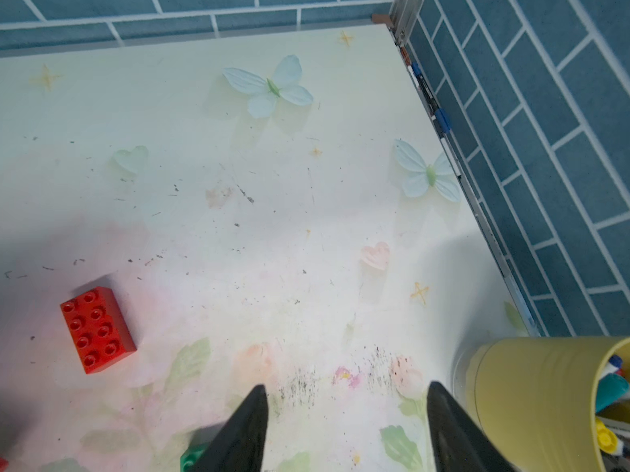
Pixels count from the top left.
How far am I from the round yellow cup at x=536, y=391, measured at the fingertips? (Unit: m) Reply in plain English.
Distance is 0.206 m.
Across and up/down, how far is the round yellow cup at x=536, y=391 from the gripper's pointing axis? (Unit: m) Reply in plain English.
You'd move 0.154 m to the right and 0.109 m down.
